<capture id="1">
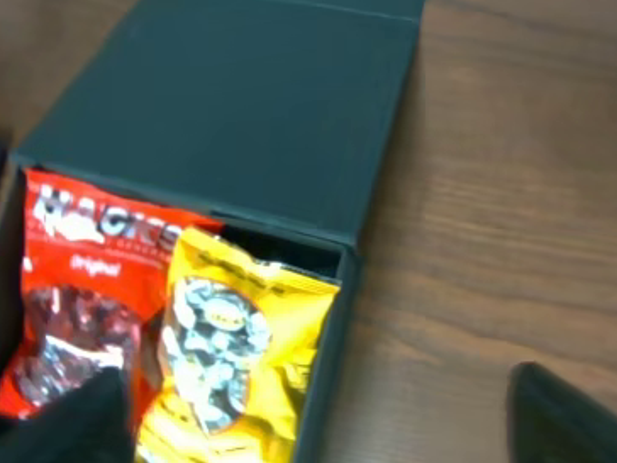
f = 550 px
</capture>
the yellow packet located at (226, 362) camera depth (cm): 28.6
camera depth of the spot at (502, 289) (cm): 33.6
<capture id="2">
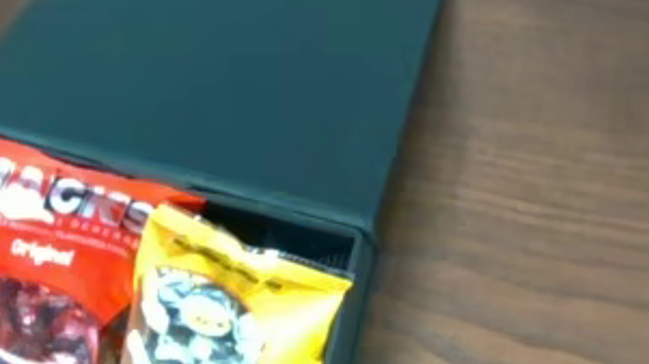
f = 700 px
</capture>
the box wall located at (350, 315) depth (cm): 29.1
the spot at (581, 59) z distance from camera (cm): 35.7
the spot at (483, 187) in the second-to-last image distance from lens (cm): 34.7
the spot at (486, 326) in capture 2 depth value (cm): 34.0
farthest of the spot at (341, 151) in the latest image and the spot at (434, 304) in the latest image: spot at (434, 304) in the latest image
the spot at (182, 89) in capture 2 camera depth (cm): 30.9
